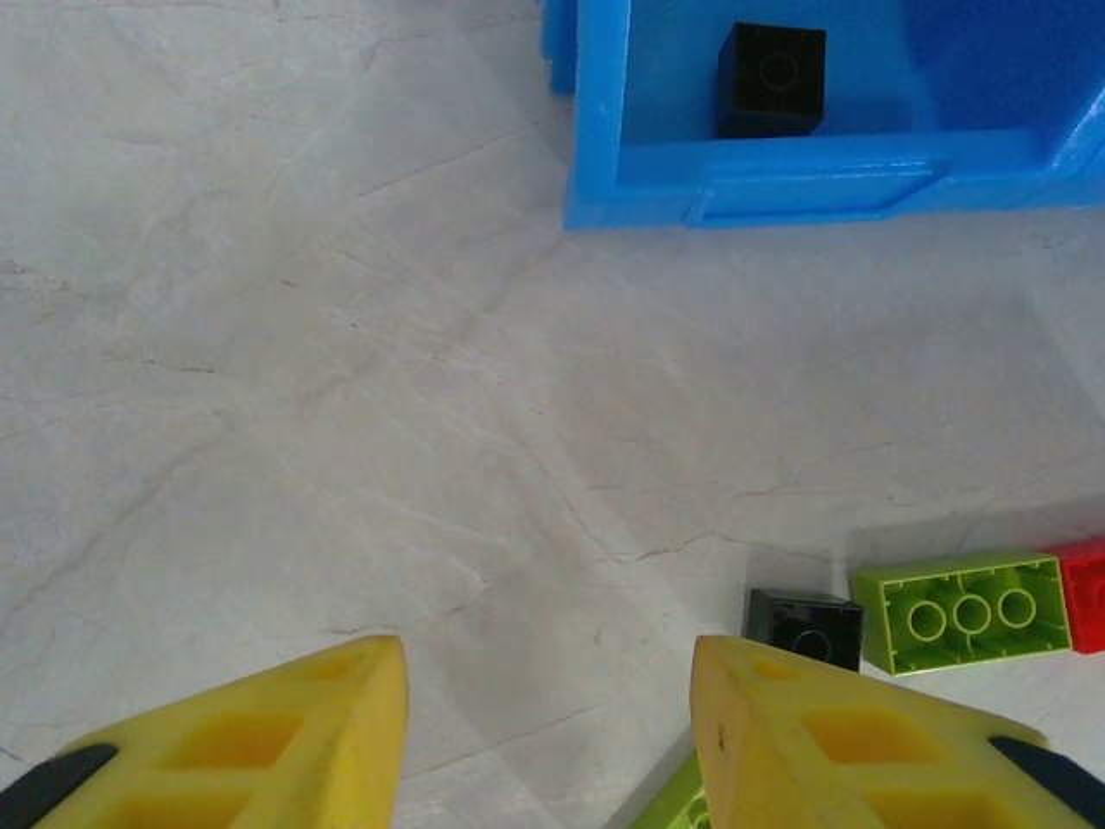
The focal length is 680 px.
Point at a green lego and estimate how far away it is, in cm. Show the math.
Position in the image: (988, 605)
Edge pixels: (865, 624), (1062, 594)
Size in the image = √((1062 - 865)² + (624 - 594)²) = 199 px
True size ≈ 6.6 cm
Depth = focal length × true size / size in the image = 680 × 6.6 / 199 = 22.6 cm
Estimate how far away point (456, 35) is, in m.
0.249
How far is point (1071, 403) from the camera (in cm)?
25.4
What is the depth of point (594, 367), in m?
0.244
